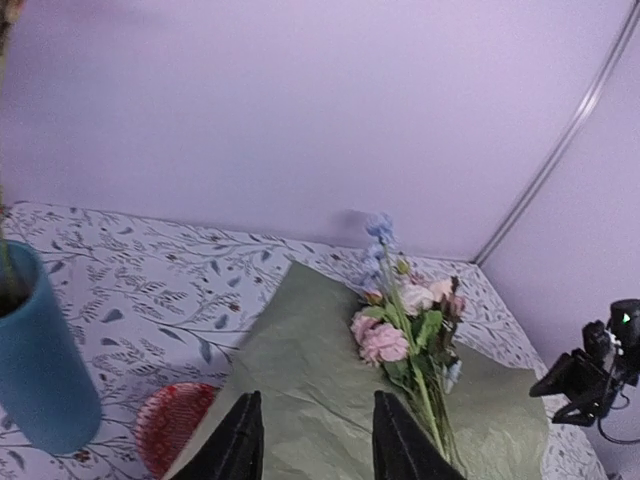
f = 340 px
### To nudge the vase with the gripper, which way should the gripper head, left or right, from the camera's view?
left

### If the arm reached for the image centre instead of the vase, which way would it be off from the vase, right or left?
right

